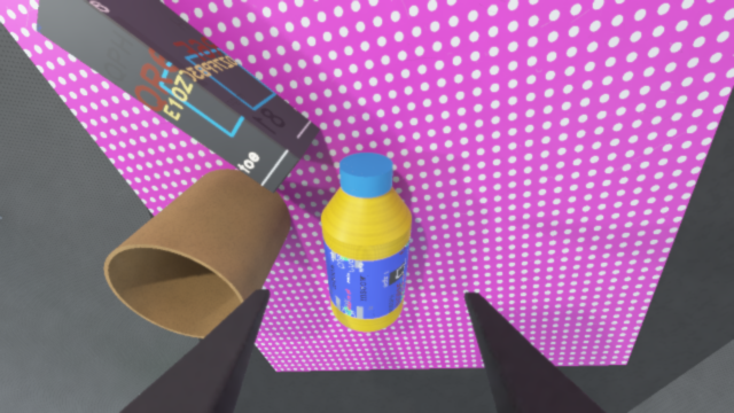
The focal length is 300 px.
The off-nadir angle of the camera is 35 degrees.
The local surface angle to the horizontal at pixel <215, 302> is 89 degrees.
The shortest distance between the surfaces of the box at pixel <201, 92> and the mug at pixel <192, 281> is 3.2 cm.
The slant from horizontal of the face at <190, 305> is 89 degrees.
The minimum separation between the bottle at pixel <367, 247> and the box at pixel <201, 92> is 1.9 cm.
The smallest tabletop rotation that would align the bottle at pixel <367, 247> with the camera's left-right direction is 90 degrees.
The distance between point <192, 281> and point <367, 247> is 14.0 cm.
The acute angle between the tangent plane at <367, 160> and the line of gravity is 0 degrees.
